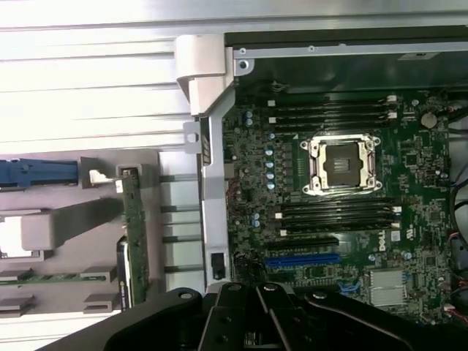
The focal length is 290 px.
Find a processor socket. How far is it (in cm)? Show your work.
Pixel: (341, 164)
Opposite edges: (309, 165), (374, 163)
Span in pixels = √((374 - 309)² + (165 - 163)²) = 65 px
Actual span ≈ 8.3 cm
Depth = focal length × actual span / span in pixels = 290 × 8.3 / 65 = 37.0 cm
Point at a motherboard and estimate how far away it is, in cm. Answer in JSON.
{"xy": [338, 183], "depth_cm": 36.0}
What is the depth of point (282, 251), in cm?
36.4
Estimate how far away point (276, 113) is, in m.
0.35
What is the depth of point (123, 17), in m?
0.36
